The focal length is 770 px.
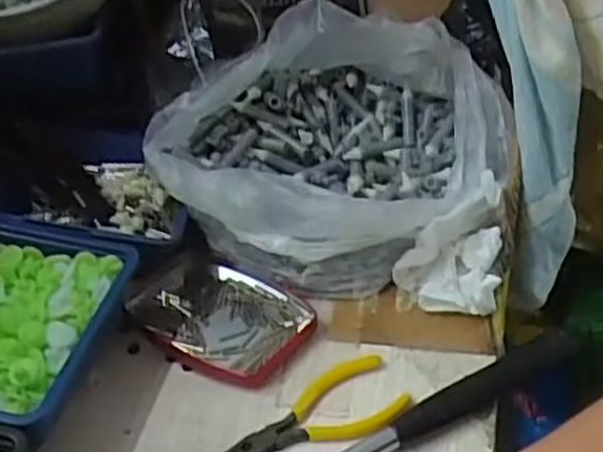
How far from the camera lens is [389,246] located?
1.639 feet

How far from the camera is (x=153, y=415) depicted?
0.456 m

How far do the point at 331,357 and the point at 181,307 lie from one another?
117mm

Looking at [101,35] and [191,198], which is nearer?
[191,198]

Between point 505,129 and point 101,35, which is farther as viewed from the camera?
point 101,35

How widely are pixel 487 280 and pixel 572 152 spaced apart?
103 mm

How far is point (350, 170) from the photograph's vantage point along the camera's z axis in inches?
23.40

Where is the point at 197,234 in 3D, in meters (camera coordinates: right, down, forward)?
(-0.073, 0.006, 0.554)

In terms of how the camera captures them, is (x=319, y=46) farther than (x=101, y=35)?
No

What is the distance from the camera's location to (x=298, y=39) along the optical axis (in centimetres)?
57.0

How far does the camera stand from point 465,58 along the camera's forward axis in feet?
1.763

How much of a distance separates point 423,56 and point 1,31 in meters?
0.299

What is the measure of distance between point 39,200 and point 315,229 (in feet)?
0.692

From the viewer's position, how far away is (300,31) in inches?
22.26

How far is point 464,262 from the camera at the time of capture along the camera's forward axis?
1.665 ft

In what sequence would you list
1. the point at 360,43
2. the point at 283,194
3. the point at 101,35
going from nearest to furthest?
the point at 283,194 → the point at 360,43 → the point at 101,35

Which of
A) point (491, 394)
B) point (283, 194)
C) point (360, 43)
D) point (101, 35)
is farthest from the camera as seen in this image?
point (101, 35)

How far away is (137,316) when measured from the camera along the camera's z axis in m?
0.519

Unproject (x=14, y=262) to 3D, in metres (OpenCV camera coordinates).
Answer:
(-0.181, 0.024, 0.502)

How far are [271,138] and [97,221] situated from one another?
0.477ft

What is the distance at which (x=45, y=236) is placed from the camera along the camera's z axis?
1.677 feet

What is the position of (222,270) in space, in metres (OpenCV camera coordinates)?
(-0.055, 0.031, 0.547)

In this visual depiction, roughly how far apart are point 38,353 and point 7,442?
6.3 cm
